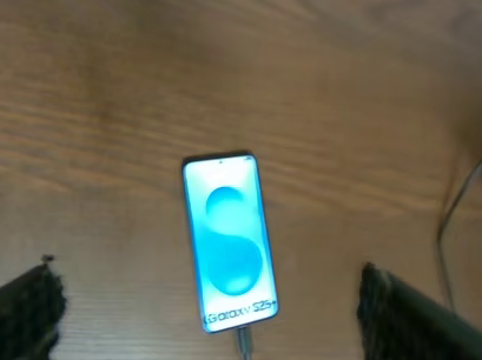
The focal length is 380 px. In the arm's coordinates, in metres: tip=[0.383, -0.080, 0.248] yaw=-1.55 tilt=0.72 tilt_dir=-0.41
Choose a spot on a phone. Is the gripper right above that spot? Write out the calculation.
Phone: pixel (222, 175)
Spot straight below the gripper: (108, 243)
Gap right in the image ≈ 0.100 m
Gap up in the image ≈ 0.062 m
Image right, in the arm's axes = (cos(yaw), sin(yaw)) = (cos(-1.55), sin(-1.55)) = (0.021, -1.000)
Image up, in the arm's axes = (-sin(yaw), cos(yaw)) = (1.000, 0.021)
Move = gap right · image right + gap up · image up = 0.100 · (0.021, -1.000) + 0.062 · (1.000, 0.021) = (0.064, -0.099) m
New position = tip + move = (0.383, -0.080) + (0.064, -0.099) = (0.447, -0.179) m
Length of the move = √(0.064² + (-0.099)²) = 0.118 m
Lined up (within 0.02 m)? 0.118 ≥ 0.02, so no
